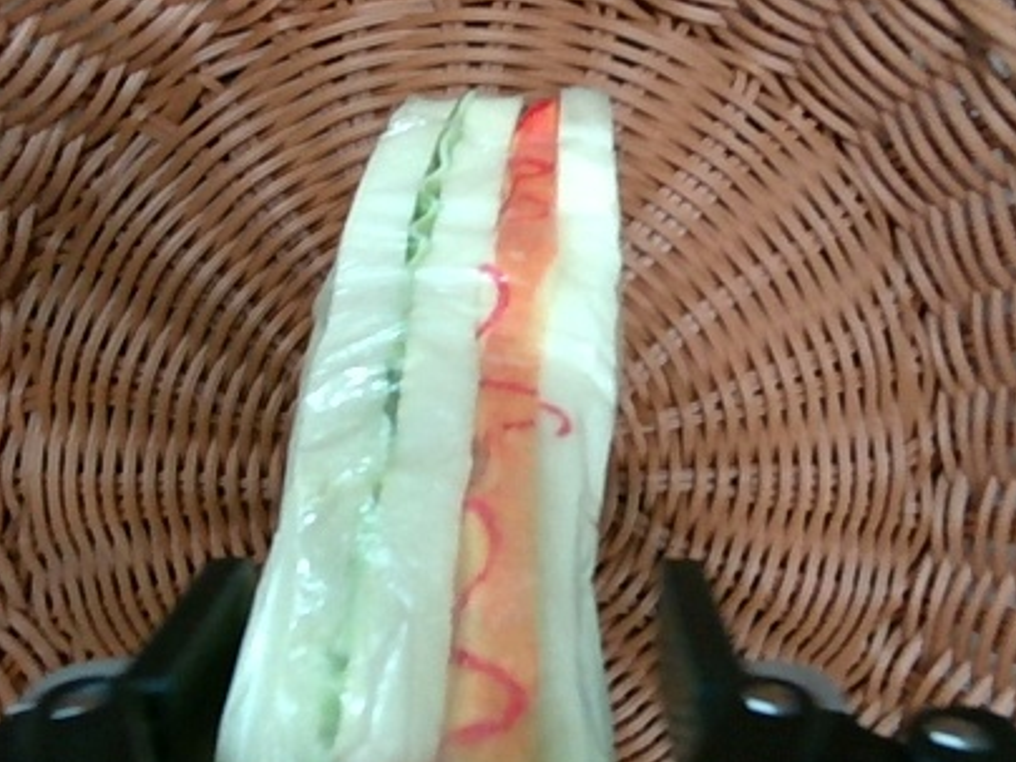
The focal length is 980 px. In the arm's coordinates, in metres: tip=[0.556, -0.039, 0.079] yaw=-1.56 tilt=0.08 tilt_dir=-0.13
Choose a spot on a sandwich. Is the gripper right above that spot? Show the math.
Sandwich: at (479, 421)
Going straight down, the gripper lands at: (462, 596)
Offset right in the image ≈ 0.004 m
Offset up in the image ≈ 0.033 m
Image right, in the arm's axes = (cos(yaw), sin(yaw)) = (cos(-1.56), sin(-1.56)) = (0.011, -1.000)
Image up, in the arm's axes = (-sin(yaw), cos(yaw)) = (1.000, 0.011)
Move = offset right × image right + offset up × image up = 0.004 × (0.011, -1.000) + 0.033 × (1.000, 0.011) = (0.033, -0.004) m
New position = tip + move = (0.556, -0.039) + (0.033, -0.004) = (0.589, -0.043) m
Length of the move = √(0.033² + (-0.004)²) = 0.033 m
Lined up (within 0.02 m)? 0.033 ≥ 0.02, so no
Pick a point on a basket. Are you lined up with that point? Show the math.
Basket: at (26, 172)
Going straight down, the gripper lands at: (462, 596)
Offset right in the image ≈ -0.097 m
Offset up in the image ≈ 0.074 m
Image right, in the arm's axes = (cos(yaw), sin(yaw)) = (cos(-1.56), sin(-1.56)) = (0.011, -1.000)
Image up, in the arm's axes = (-sin(yaw), cos(yaw)) = (1.000, 0.011)
Move = offset right × image right + offset up × image up = -0.097 × (0.011, -1.000) + 0.074 × (1.000, 0.011) = (0.073, 0.098) m
New position = tip + move = (0.556, -0.039) + (0.073, 0.098) = (0.629, 0.059) m
Length of the move = √(0.073² + 0.098²) = 0.122 m
Lined up (within 0.02 m)? 0.122 ≥ 0.02, so no
